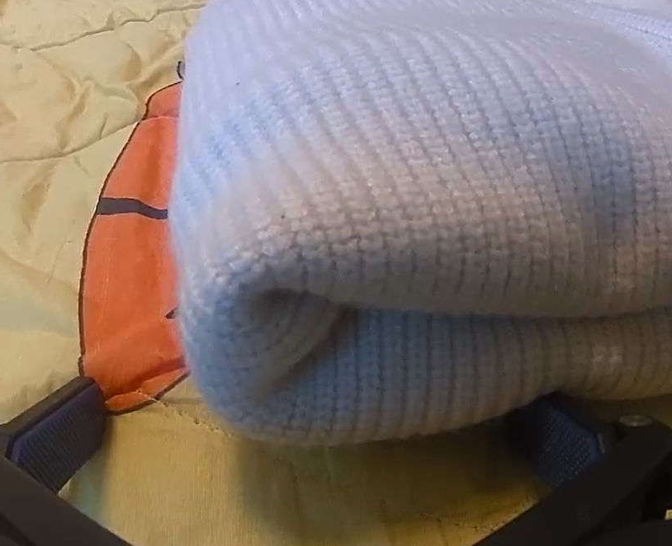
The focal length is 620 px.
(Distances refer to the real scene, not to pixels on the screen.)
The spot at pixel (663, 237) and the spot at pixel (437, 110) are 0.05 meters apart.
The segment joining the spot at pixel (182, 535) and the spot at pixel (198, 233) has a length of 0.07 meters.
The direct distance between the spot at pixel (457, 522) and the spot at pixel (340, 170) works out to 0.08 meters.
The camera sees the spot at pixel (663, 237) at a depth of 0.12 meters.
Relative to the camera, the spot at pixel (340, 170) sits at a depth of 0.11 meters.
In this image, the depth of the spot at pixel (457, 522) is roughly 0.13 meters.
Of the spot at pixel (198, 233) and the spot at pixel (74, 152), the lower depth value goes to the spot at pixel (198, 233).
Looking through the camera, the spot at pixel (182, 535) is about 0.12 meters away.
